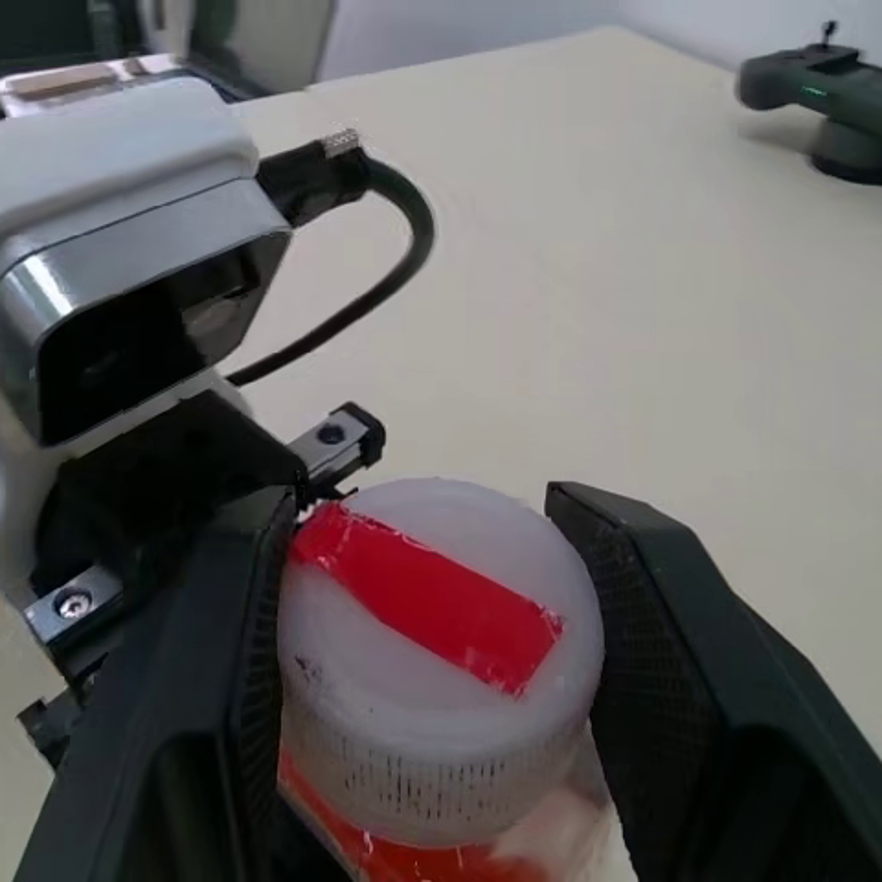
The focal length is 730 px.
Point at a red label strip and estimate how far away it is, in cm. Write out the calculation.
Pixel: (487, 629)
Opposite edges: (300, 529), (542, 660)
Size in pixels = √((542 - 300)² + (660 - 529)²) = 275 px
Actual size ≈ 3.1 cm
Distance from the camera = focal length × actual size / size in pixels = 730 × 3.1 / 275 = 8.2 cm
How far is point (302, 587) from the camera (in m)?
0.082
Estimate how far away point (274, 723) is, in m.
0.074
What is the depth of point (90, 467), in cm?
14.0
